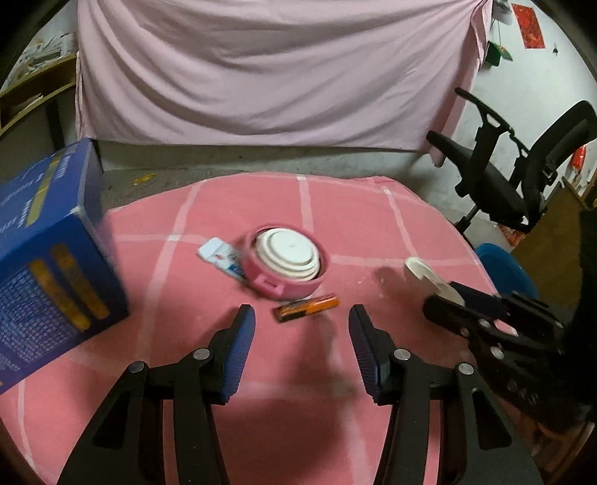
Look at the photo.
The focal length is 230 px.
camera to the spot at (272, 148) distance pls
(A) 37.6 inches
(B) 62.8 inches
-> (A) 37.6 inches
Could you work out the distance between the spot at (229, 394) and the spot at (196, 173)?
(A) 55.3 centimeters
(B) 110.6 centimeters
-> (B) 110.6 centimeters
